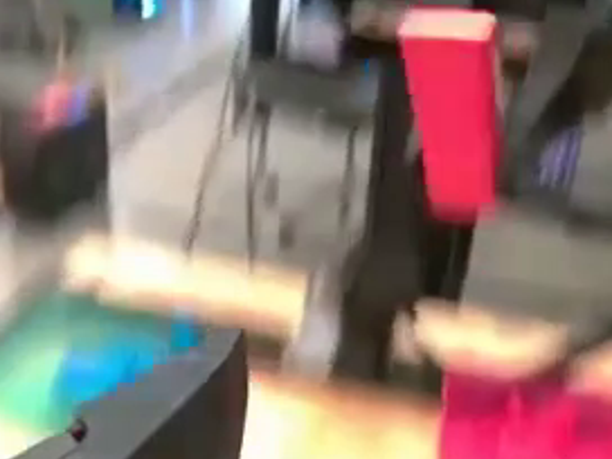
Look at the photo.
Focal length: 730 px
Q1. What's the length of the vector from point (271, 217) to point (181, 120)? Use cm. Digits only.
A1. 127.2

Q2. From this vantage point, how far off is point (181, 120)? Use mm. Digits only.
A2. 3967

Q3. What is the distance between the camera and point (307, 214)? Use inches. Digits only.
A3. 116.3

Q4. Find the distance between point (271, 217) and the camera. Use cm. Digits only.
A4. 292.8

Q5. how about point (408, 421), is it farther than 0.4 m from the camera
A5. yep

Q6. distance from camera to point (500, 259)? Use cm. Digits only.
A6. 269.9

